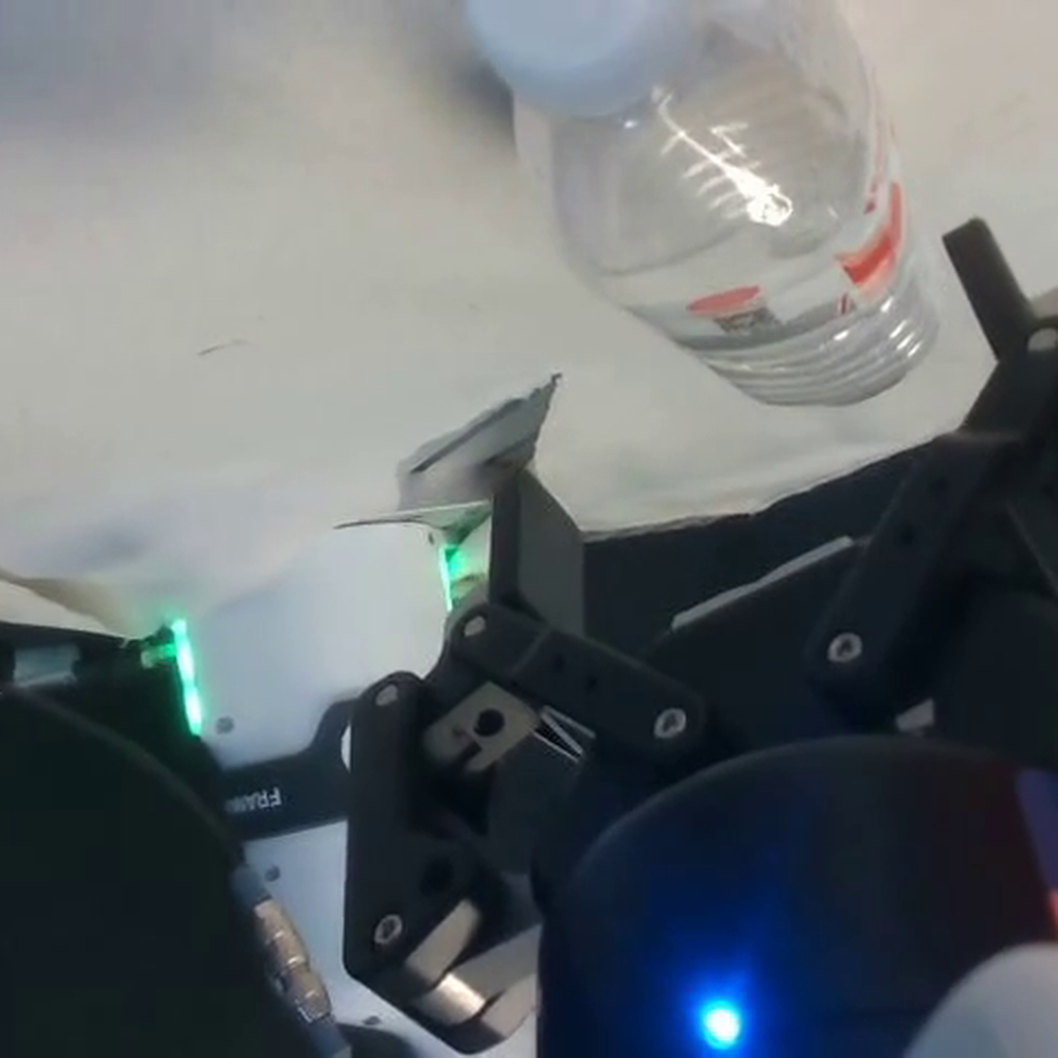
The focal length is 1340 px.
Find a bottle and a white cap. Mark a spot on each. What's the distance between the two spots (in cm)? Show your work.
Bottle: at (704, 142), depth: about 21.2 cm
White cap: at (576, 56), depth: about 18.6 cm
Offset across the image: about 2.0 cm
Depth offset = 21.2 - 18.6 = 2.6 cm
Distance = sqrt(offset across the image^2 + depth offset^2) = sqrt(2.0^2 + 2.6^2) = 3.3 cm
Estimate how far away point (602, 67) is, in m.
0.187
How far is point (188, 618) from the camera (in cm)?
66.4
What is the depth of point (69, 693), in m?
0.753
